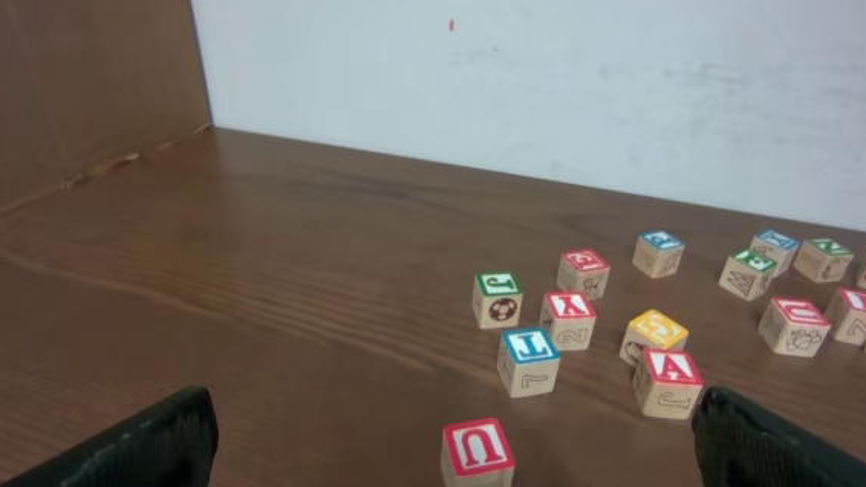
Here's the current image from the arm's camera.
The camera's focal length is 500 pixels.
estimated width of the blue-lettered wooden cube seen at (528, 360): 0.039 metres
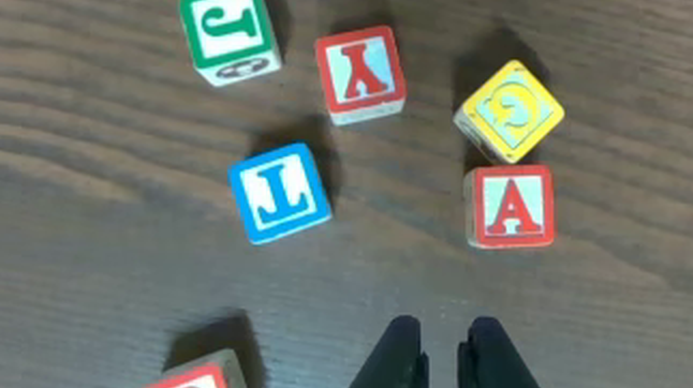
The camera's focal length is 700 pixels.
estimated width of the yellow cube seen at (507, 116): 0.033 metres
